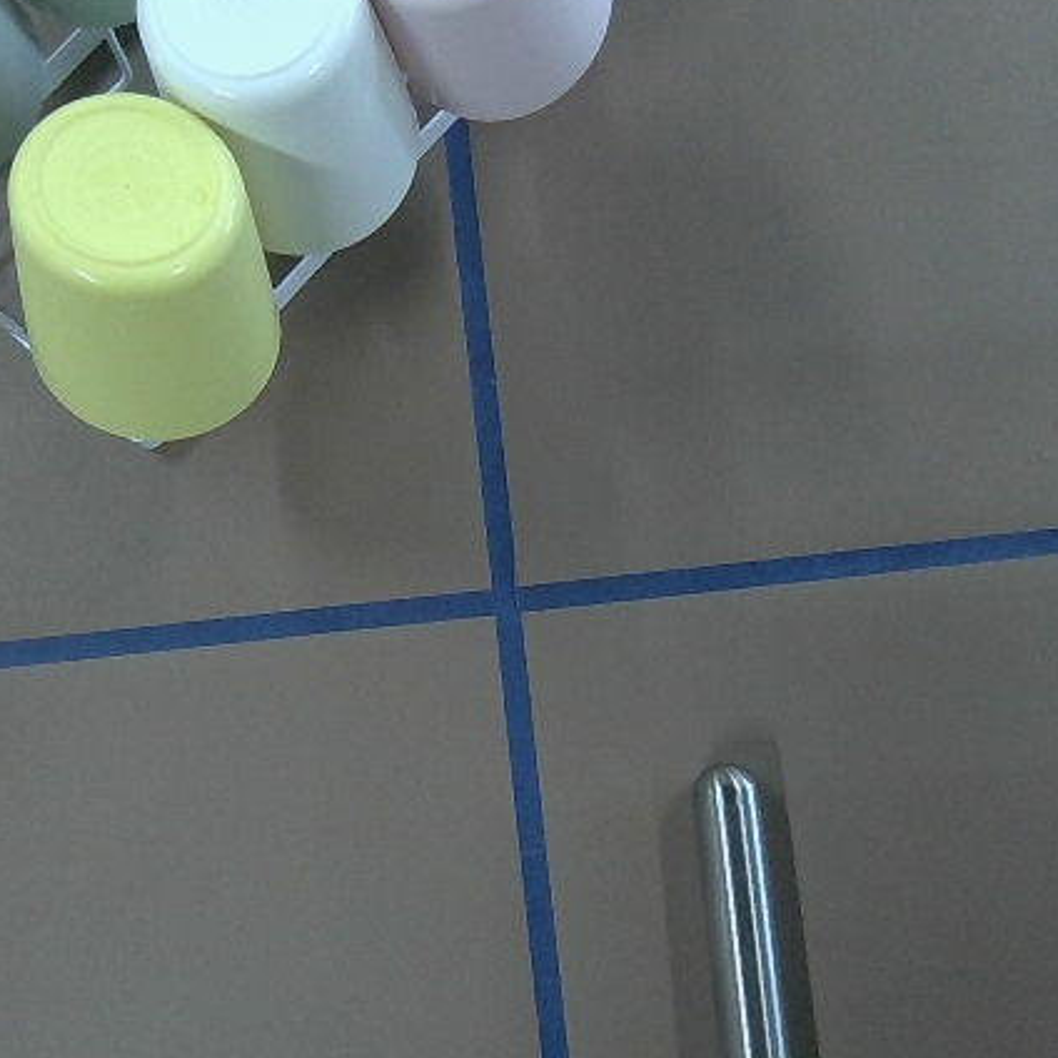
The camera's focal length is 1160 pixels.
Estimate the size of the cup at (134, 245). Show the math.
Actual size ≈ 9.8 cm
Edges: (100, 95), (179, 438)
Size in pixels = sqrt((179 - 100)^2 + (438 - 95)^2) = 352 px
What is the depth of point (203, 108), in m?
0.296
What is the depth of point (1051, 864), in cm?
42.2
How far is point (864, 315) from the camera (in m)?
0.441
